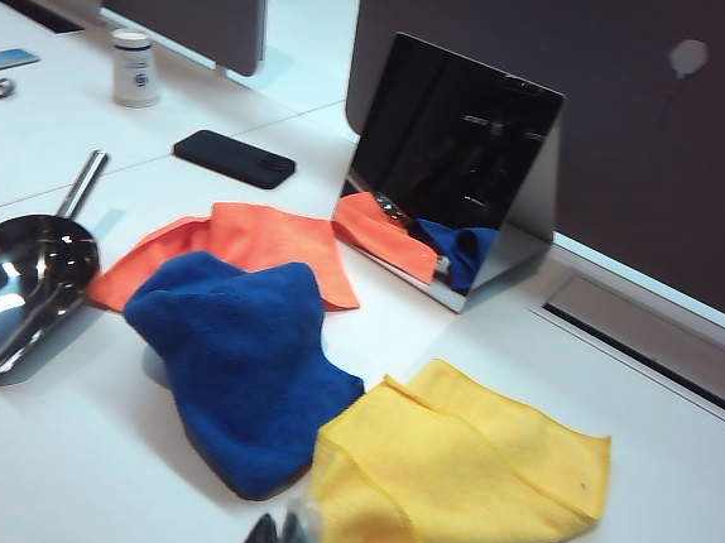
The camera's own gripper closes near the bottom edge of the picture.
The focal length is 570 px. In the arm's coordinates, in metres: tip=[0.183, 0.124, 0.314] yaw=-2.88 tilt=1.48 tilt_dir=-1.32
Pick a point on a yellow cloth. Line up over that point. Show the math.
Yellow cloth: pixel (436, 461)
Spot straight below the gripper: below the picture
Offset right in the picture: about 0.113 m
Offset up in the picture: about 0.220 m
Picture right, in the arm's axes = (cos(yaw), sin(yaw)) = (cos(-2.88), sin(-2.88)) = (-0.966, -0.259)
Picture up, in the arm's axes = (-sin(yaw), cos(yaw)) = (0.259, -0.966)
Move = offset right * picture right + offset up * picture up = 0.113 * (-0.966, -0.259) + 0.220 * (0.259, -0.966) = (-0.052, -0.242) m
Target = tip + move = (0.183, 0.124) + (-0.052, -0.242) = (0.131, -0.118) m
Length of the move = sqrt((-0.052)^2 + (-0.242)^2) = 0.248 m
Already lined up (within 0.02 m)? 0.248 >= 0.02, so no
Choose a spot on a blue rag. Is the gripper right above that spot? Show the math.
Blue rag: pixel (234, 334)
Spot straight below the gripper: below the picture
Offset right in the picture: about -0.049 m
Offset up in the picture: about 0.280 m
Picture right, in the arm's axes = (cos(yaw), sin(yaw)) = (cos(-2.88), sin(-2.88)) = (-0.966, -0.259)
Picture up, in the arm's axes = (-sin(yaw), cos(yaw)) = (0.259, -0.966)
Move = offset right * picture right + offset up * picture up = -0.049 * (-0.966, -0.259) + 0.280 * (0.259, -0.966) = (0.120, -0.258) m
Target = tip + move = (0.183, 0.124) + (0.120, -0.258) = (0.303, -0.134) m
Length of the move = sqrt(0.120^2 + (-0.258)^2) = 0.285 m
Lined up (within 0.02 m)? 0.285 >= 0.02, so no
